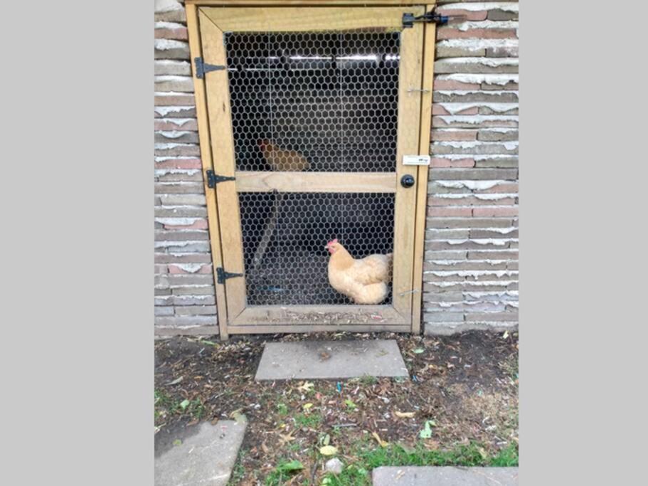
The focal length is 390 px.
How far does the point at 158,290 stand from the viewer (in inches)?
106

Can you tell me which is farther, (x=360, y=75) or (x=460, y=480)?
(x=360, y=75)

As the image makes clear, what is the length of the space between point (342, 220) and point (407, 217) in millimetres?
510

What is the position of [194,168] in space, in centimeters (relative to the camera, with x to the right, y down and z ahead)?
(-78, -45, 242)

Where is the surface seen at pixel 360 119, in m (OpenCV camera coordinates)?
(0.25, -0.84, 2.67)

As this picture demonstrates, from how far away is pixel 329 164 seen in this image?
2777 millimetres

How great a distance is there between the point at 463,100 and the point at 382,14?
2.15 ft

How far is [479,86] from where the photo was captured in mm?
2233

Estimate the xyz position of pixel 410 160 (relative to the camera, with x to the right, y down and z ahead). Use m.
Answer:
(0.52, -0.50, 2.36)

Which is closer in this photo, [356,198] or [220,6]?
[220,6]

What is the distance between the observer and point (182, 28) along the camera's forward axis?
7.15 ft

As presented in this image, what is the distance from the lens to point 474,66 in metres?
2.20

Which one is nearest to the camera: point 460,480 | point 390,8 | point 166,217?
point 460,480

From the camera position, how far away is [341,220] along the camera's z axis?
2.79 m

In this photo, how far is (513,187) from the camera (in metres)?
2.41

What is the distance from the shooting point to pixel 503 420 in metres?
2.02

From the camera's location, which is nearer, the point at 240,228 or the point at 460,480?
the point at 460,480

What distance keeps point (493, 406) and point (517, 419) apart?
0.13 meters

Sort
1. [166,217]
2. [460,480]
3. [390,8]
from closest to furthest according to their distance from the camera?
[460,480]
[390,8]
[166,217]

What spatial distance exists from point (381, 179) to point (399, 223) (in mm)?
300

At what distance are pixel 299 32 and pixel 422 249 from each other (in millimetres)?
1477

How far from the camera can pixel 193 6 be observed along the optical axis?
213cm

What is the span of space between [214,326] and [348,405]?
3.70 ft
